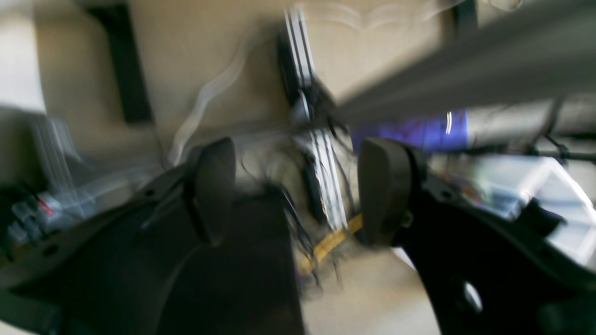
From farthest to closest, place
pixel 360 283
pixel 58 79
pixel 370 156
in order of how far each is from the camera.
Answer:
1. pixel 360 283
2. pixel 58 79
3. pixel 370 156

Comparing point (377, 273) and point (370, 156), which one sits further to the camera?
point (377, 273)

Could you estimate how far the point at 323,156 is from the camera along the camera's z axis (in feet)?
2.86

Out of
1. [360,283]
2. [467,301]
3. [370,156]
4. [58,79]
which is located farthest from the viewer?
[360,283]

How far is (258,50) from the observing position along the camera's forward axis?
641mm

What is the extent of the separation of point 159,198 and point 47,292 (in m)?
0.03

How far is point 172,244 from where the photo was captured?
7.7 cm

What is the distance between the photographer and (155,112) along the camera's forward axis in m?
0.63

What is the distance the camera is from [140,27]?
0.60 m

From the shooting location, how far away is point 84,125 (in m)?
0.62

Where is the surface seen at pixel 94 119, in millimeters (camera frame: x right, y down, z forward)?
(-514, -124, 619)

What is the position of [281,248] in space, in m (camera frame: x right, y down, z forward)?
(-0.037, 0.132, 0.426)

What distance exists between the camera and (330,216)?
89.5 centimetres

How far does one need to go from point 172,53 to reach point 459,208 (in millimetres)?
726

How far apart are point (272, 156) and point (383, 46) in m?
0.47

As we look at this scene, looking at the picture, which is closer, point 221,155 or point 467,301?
point 467,301

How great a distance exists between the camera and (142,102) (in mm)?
625

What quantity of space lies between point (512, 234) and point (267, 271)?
1.336 feet

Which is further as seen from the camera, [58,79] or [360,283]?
[360,283]

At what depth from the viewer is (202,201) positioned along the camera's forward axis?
85mm

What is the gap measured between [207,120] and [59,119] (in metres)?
0.35

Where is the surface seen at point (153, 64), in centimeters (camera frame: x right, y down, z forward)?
(-36.7, -26.0, 61.8)

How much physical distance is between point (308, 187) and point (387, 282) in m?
0.46
